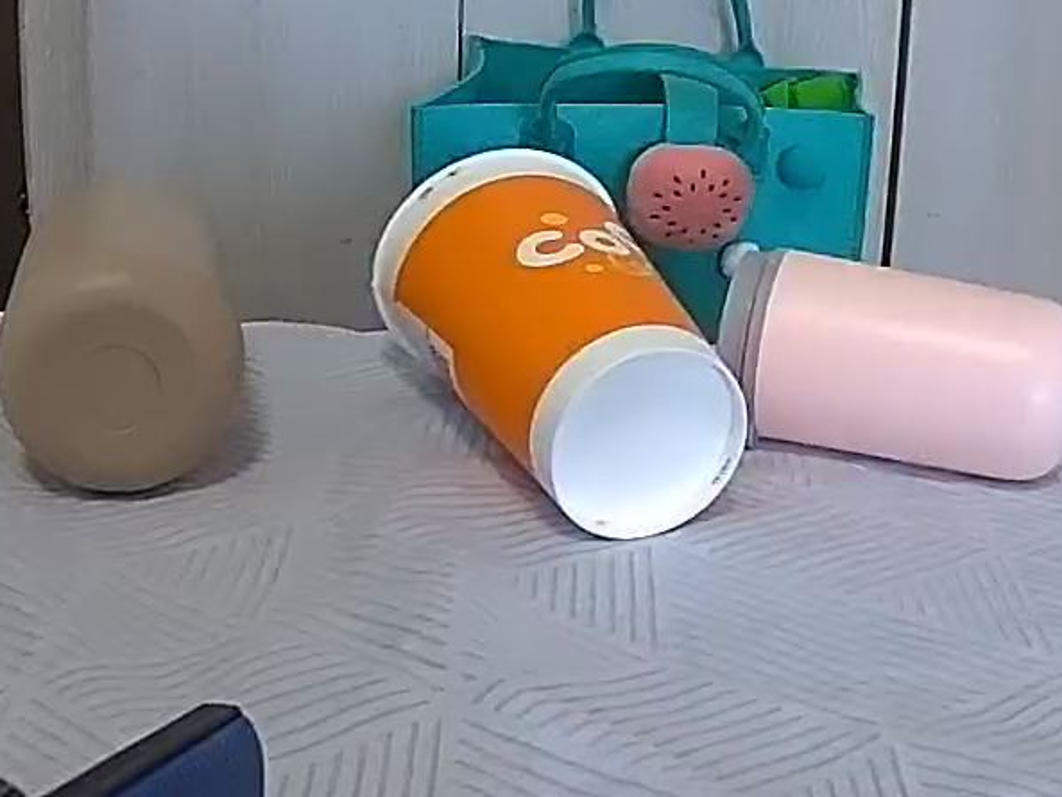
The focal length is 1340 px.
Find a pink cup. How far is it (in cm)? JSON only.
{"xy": [914, 369], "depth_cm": 39.8}
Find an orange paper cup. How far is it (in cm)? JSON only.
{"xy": [556, 339], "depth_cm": 35.3}
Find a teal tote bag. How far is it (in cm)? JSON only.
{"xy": [645, 126], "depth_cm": 81.1}
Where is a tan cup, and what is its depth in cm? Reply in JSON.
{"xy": [117, 339], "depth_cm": 33.6}
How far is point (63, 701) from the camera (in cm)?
26.4
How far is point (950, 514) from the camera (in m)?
0.389
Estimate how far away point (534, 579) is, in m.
0.334
